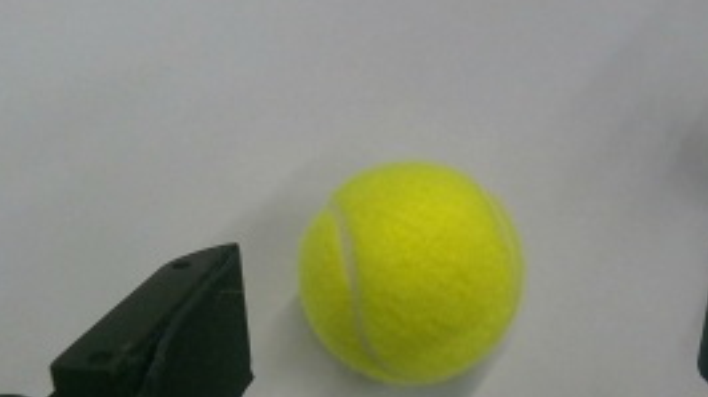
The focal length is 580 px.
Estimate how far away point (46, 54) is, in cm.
21.2
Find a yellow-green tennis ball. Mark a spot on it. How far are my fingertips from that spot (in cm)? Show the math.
Where the fingertips would meet: at (467, 279), depth ~ 11.2 cm
Yellow-green tennis ball: at (408, 262), depth ~ 14.5 cm
Ahead = object depth - fingertip depth = 14.5 - 11.2 = 3.3 cm
Right of the fingertips ~ -1.2 cm
Down from the fingertips ~ -0.4 cm
Straight-line distance = sqrt(ahead**2 + right**2 + down**2) = sqrt(3.3**2 + (-1.2)**2 + (-0.4)**2) = 3.5 cm
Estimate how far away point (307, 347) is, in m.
0.192
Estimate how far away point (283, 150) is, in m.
0.223
